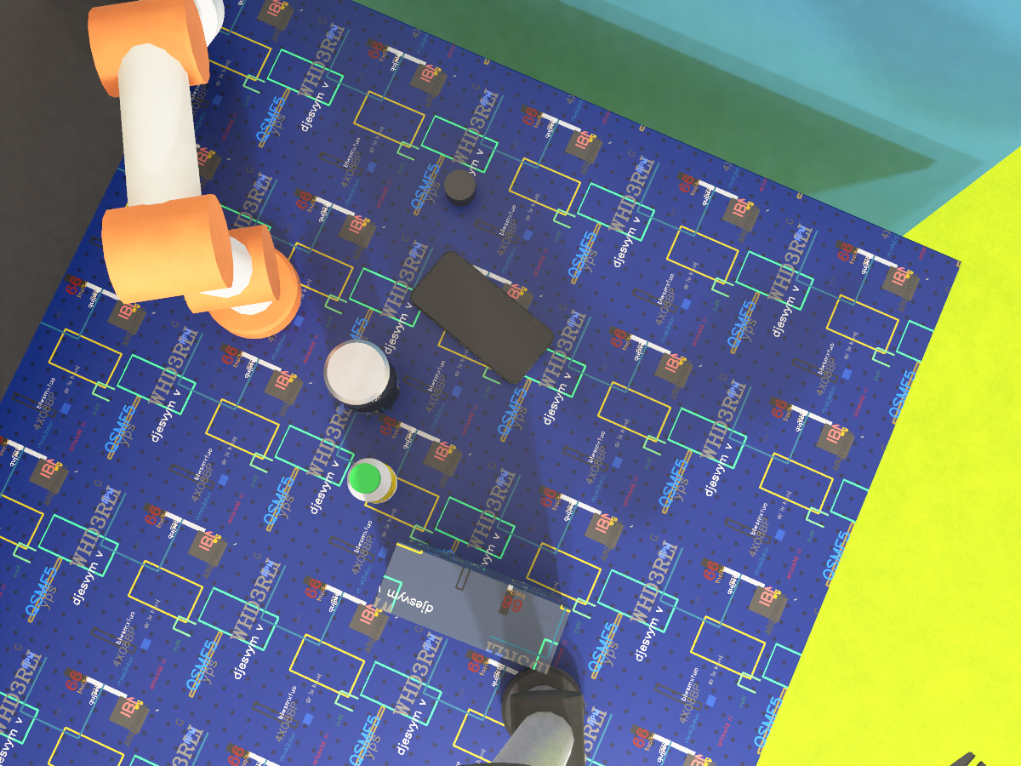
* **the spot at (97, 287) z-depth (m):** 1.35
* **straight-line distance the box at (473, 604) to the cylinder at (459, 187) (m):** 0.48
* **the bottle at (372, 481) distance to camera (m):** 1.21
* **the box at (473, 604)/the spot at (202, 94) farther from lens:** spot at (202, 94)
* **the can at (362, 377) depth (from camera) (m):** 1.22
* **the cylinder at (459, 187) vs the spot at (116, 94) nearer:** spot at (116, 94)
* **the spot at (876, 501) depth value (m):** 2.22
